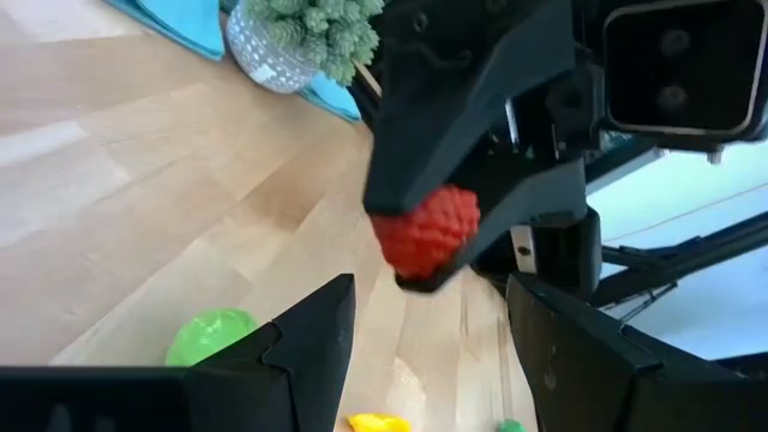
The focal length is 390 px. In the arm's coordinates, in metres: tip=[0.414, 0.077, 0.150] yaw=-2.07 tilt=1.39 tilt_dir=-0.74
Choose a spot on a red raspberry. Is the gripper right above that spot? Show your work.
Red raspberry: at (420, 235)
Spot straight below the gripper: (423, 287)
Gap right in the picture ~ -0.017 m
Gap up in the picture ~ -0.002 m
Picture right, in the arm's axes = (cos(yaw), sin(yaw)) = (cos(-2.07), sin(-2.07)) = (-0.479, -0.878)
Picture up, in the arm's axes = (-sin(yaw), cos(yaw)) = (0.878, -0.479)
Move = gap right * picture right + gap up * picture up = -0.017 * (-0.479, -0.878) + (-0.002) * (0.878, -0.479) = (0.006, 0.016) m
Goal = tip + move = (0.414, 0.077) + (0.006, 0.016) = (0.420, 0.093) m
Distance to move = sqrt(0.006**2 + 0.016**2) = 0.017 m
Lined up (within 0.02 m)? 0.017 < 0.02, so yes
